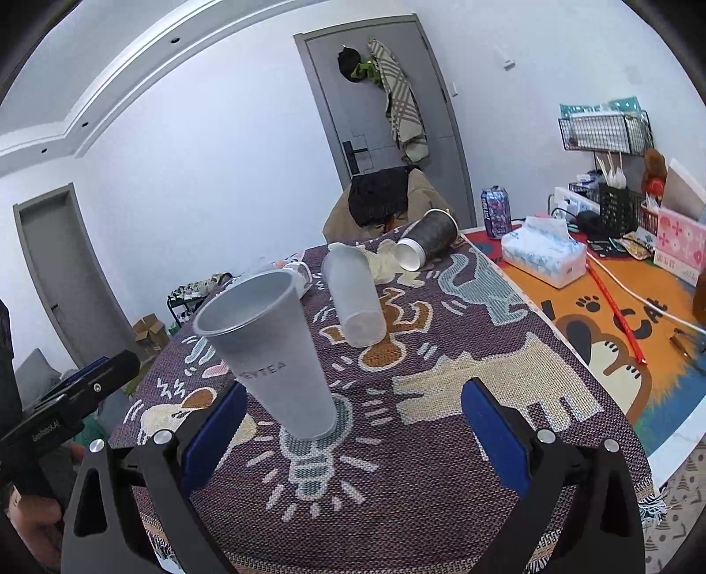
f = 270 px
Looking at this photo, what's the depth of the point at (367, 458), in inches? 8.2 in
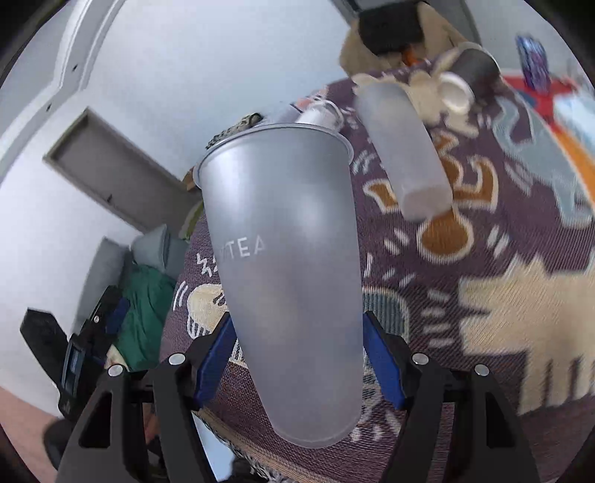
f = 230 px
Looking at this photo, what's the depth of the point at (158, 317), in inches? 51.0 in
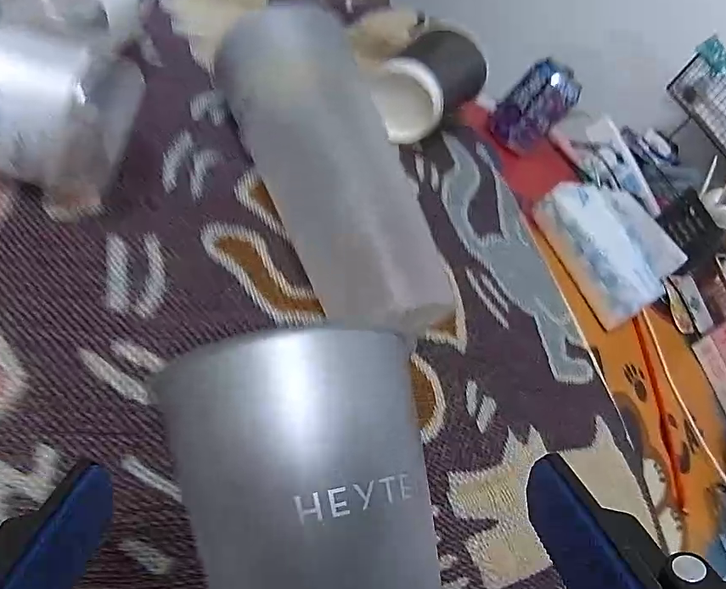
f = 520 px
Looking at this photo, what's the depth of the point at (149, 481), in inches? 6.4 in
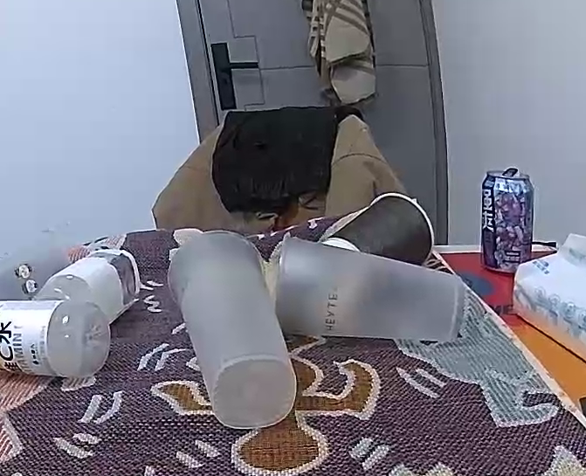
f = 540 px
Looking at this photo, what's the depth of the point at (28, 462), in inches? 11.3 in
